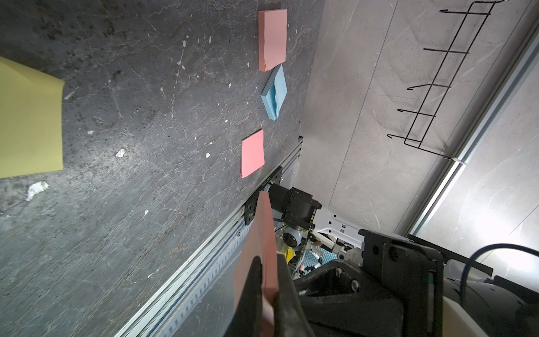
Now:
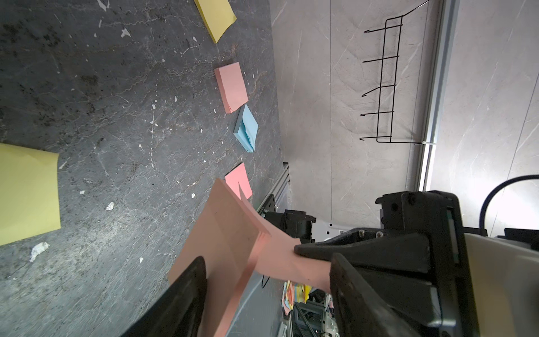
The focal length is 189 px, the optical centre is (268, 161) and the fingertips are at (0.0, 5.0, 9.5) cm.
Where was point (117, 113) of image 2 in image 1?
[140, 42]
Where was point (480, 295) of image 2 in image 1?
out of view
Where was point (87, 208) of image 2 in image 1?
[95, 152]
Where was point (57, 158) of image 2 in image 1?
[63, 86]
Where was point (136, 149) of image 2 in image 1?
[156, 92]
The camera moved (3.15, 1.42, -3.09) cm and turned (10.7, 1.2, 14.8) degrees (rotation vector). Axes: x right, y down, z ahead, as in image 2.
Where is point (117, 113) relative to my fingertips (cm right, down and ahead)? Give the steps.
Match in image 1: (140, 42)
Lens distortion: small
Without the rotation = (140, 42) rotated by (-10.7, -1.2, -14.8) degrees = (124, 118)
Parallax in x = 124 - 117 = 7 px, too small to triangulate
Estimated depth: about 18.8 cm
Right of the camera: about -15.1 cm
Down from the camera: about -4.4 cm
From the fingertips = (right, down, depth) - fingertips = (-15.1, -4.4, 18.8) - (0.0, 5.0, 9.5) = (-15.1, -9.4, 9.3) cm
Would the fingertips close on that exact spot? no
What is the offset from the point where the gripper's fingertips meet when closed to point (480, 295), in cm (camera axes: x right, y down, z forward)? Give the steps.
Match in image 1: out of view, so can't triangulate
Estimated depth: about 9.5 cm
Right of the camera: about 10.6 cm
Down from the camera: about 6.3 cm
From the fingertips = (right, down, depth) - fingertips = (10.6, 6.3, 9.5) - (0.0, 5.0, 9.5) = (10.6, 1.3, 0.0) cm
Would the fingertips close on that exact spot? no
